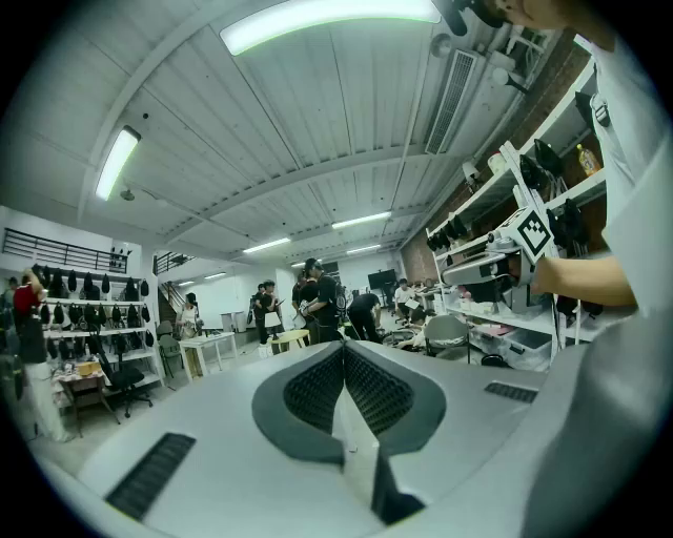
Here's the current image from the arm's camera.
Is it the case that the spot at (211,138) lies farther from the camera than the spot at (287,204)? no
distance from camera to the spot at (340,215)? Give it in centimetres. around 359 centimetres
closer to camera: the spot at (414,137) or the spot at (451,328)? the spot at (451,328)
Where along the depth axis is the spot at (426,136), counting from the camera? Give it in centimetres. around 157 centimetres
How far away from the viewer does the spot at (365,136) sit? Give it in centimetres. around 159 centimetres
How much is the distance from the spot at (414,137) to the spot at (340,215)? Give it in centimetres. around 226 centimetres
